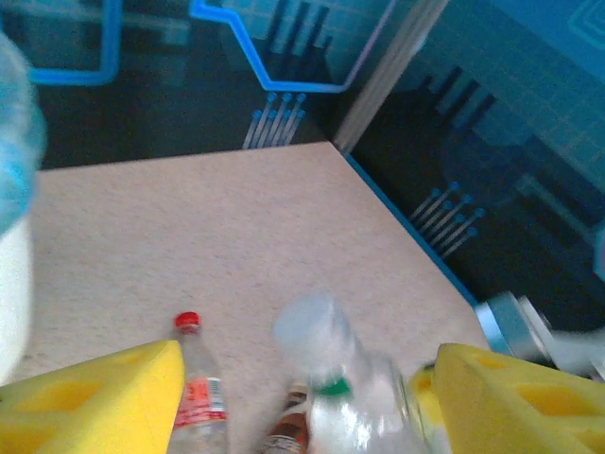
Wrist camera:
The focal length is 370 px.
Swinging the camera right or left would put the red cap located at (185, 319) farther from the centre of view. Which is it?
right

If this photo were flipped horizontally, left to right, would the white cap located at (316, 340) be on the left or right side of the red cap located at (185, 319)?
left

